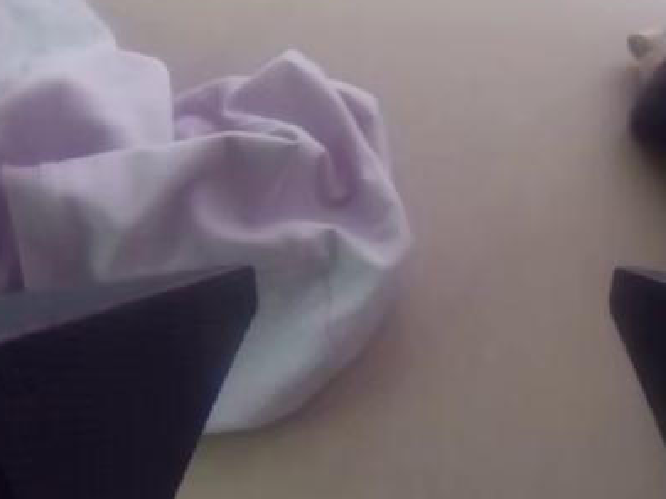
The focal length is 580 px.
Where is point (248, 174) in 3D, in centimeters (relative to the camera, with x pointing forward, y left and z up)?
(23.2, 3.4, 2.9)

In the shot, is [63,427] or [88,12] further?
[88,12]

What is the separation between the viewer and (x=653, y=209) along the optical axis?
30.5cm

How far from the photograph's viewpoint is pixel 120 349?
0.237 feet

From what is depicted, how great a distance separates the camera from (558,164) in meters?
0.324

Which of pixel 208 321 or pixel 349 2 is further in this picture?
pixel 349 2

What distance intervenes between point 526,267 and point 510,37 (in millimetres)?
173

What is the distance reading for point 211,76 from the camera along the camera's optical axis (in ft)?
1.208

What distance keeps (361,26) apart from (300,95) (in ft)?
0.506

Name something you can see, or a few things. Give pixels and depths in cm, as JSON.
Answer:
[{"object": "t-shirt", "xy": [216, 204], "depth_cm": 23.1}]

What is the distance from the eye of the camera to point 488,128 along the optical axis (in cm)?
33.7

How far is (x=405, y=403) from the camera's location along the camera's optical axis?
27.5 centimetres

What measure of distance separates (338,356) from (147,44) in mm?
271

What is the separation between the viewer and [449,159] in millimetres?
330

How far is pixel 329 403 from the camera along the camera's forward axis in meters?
0.278

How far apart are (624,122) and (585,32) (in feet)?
0.275

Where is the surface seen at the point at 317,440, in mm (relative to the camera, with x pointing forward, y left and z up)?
(271, 10, -93)

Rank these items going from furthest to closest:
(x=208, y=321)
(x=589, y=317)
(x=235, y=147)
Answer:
(x=589, y=317)
(x=235, y=147)
(x=208, y=321)
